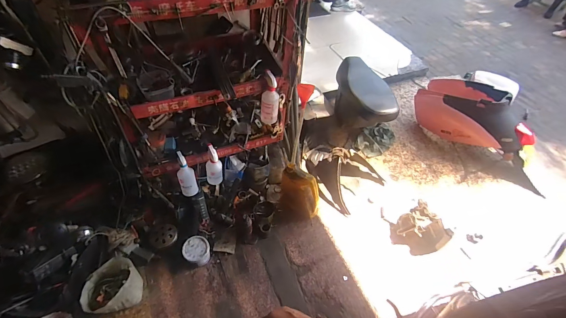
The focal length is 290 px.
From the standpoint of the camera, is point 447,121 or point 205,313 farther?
point 447,121

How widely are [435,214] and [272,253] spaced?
3.075 feet

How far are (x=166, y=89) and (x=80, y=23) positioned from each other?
328mm

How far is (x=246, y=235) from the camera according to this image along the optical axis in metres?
1.425

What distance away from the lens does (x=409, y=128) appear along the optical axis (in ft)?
6.557

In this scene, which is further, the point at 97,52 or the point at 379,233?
the point at 379,233

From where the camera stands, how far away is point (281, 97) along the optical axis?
1.195m

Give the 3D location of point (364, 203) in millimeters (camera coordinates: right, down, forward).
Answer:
(460, 253, 1621)

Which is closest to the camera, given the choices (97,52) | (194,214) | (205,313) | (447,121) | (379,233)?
(97,52)

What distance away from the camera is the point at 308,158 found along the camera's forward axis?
1771mm

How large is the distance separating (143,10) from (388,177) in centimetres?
152.1

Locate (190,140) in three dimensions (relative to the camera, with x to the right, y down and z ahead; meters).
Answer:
(-0.407, -0.081, 1.260)

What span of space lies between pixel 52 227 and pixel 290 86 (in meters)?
1.138

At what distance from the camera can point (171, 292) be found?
4.214ft

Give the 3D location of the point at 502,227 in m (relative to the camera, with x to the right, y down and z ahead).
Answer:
(1.139, 0.357, 1.483)

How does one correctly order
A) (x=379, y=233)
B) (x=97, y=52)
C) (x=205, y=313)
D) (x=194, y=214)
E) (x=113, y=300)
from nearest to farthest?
(x=97, y=52) < (x=113, y=300) < (x=205, y=313) < (x=194, y=214) < (x=379, y=233)

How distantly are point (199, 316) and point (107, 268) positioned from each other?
0.429 m

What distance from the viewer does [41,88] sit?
1090 millimetres

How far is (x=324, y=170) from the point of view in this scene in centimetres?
168.4

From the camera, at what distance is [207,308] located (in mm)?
1243

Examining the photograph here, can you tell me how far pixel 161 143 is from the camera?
1205mm

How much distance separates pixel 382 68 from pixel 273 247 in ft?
5.320

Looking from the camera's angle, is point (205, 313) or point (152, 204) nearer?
point (205, 313)
